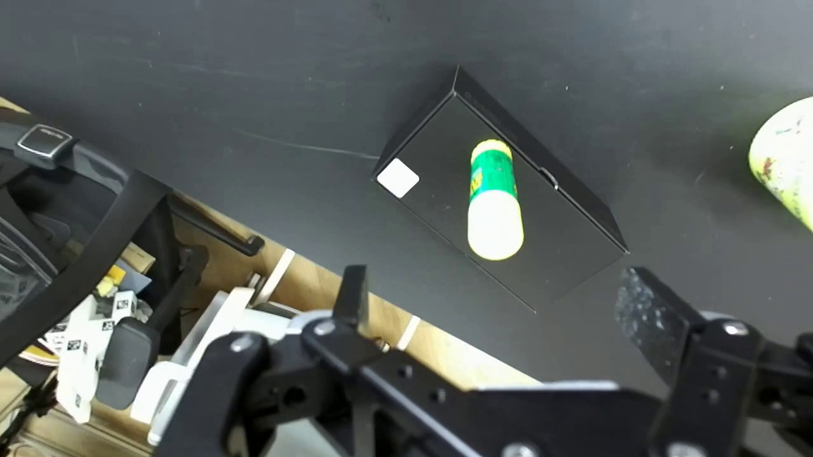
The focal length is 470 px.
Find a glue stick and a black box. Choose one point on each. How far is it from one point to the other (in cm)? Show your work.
Glue stick: pixel (493, 197), depth ≈ 27.1 cm
Black box: pixel (562, 244), depth ≈ 38.6 cm
Offset in the image plane ≈ 8.3 cm
Depth offset = 38.6 - 27.1 = 11.5 cm
Straight-line distance = √(offset in the image plane² + depth offset²) = √(8.3² + 11.5²) = 14.2 cm
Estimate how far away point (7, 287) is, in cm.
76.2
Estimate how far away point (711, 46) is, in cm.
36.1
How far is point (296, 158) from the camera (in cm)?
46.7
